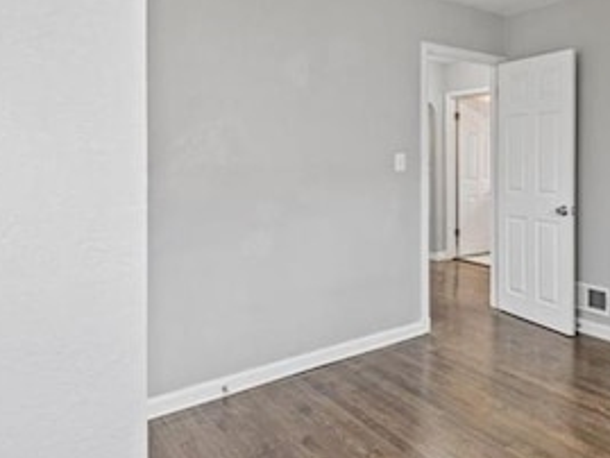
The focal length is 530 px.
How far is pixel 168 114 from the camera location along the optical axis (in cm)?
296

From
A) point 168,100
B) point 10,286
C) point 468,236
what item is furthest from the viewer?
point 468,236

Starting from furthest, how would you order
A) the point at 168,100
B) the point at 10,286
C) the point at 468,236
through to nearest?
the point at 468,236
the point at 168,100
the point at 10,286

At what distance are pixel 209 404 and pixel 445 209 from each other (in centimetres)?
428

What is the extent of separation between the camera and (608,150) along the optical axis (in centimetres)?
329

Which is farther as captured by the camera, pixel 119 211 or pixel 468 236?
pixel 468 236

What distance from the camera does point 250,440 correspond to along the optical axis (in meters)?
2.65

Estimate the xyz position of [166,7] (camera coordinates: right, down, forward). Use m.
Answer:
(-0.64, -1.12, 2.90)

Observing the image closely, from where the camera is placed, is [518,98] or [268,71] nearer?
[268,71]

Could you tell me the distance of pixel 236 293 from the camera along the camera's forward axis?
126 inches

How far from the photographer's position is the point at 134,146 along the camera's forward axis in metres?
1.81

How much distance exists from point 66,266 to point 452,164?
540cm

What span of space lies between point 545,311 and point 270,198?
2170 mm

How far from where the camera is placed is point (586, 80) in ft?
11.1

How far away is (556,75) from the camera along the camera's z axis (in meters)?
3.46

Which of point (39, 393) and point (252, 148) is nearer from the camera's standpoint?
point (39, 393)

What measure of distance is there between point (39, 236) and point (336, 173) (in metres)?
1.98

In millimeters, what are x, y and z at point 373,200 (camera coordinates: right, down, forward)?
(490, -198, 3580)

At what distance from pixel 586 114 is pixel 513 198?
34.4 inches

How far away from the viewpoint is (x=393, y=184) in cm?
364

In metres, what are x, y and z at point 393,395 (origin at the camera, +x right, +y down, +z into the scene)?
(0.51, 0.88, 2.91)

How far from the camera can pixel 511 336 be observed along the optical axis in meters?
3.63

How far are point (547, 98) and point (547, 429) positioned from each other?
2.34 meters
